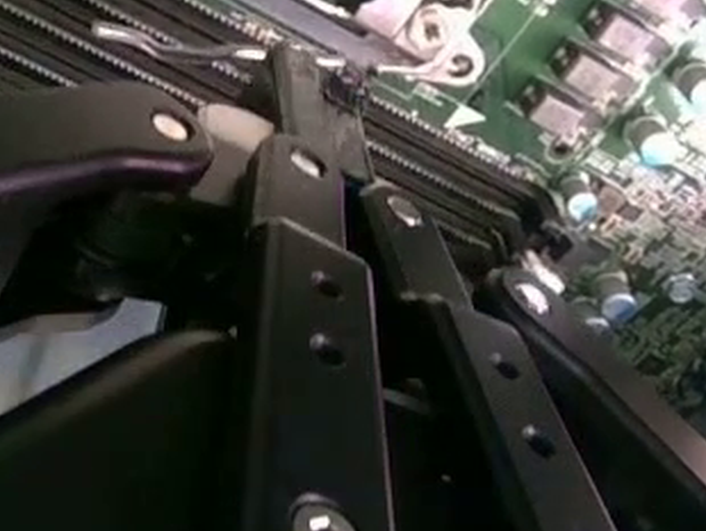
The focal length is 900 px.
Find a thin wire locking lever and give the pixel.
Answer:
(171,48)

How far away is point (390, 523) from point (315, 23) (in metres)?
0.129

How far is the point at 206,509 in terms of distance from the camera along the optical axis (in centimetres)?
7.1

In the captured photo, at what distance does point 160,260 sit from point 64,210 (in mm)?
14

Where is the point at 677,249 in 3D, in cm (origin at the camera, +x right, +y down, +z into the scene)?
(7.6, -0.5, 22.6)

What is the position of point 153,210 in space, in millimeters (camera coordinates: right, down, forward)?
(-23, -6, 104)

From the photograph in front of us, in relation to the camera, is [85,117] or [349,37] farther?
[349,37]

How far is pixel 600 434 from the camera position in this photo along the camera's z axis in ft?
0.361

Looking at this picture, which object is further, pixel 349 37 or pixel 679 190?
pixel 679 190

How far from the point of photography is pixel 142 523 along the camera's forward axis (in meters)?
0.068

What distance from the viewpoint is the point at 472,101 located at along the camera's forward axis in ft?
0.641

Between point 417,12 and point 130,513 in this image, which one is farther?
point 417,12

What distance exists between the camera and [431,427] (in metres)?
0.095

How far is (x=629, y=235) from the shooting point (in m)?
0.222

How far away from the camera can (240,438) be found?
0.072m

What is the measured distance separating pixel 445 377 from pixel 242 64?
0.108m

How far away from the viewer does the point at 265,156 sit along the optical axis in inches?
4.55
